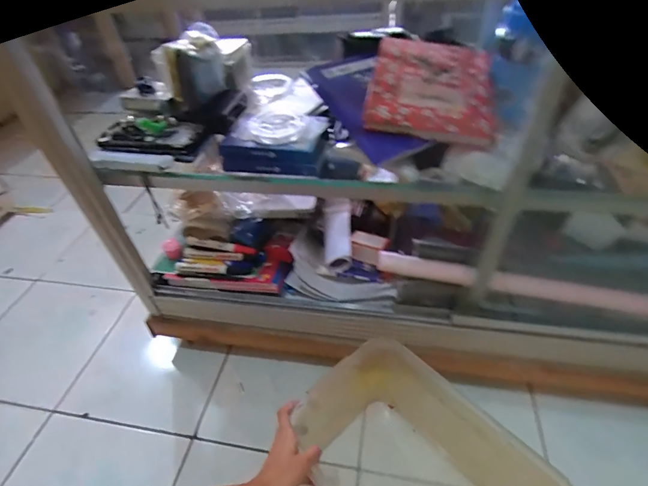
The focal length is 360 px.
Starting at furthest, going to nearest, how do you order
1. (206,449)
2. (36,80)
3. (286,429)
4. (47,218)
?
1. (47,218)
2. (206,449)
3. (286,429)
4. (36,80)

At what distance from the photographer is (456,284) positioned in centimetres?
56.3

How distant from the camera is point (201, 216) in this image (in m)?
0.685

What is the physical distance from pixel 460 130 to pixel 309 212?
32.4cm

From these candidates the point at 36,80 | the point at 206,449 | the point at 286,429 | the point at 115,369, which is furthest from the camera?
the point at 115,369

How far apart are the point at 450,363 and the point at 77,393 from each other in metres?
0.737

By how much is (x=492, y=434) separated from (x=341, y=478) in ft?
0.830

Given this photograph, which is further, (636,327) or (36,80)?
(636,327)

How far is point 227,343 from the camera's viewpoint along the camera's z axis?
2.368 feet

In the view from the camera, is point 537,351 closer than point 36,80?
No

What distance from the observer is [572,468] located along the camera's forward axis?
0.596 meters

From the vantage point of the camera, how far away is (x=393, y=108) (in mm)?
462

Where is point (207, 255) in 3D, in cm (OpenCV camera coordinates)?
(-21.9, 2.4, 68.0)

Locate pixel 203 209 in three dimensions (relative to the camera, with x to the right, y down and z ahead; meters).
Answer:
(-0.226, -0.062, 0.677)

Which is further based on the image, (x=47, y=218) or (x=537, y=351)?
(x=47, y=218)

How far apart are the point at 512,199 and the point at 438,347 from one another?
0.959 feet

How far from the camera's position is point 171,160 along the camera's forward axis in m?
0.511

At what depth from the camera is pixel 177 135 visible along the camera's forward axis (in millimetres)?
536

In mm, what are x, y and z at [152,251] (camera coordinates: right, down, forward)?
(-506, 24, 1069)

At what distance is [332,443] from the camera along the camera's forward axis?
2.024ft

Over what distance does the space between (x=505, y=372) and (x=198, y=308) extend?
554mm

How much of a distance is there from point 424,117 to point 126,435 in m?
0.731

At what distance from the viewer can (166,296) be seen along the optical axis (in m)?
0.658
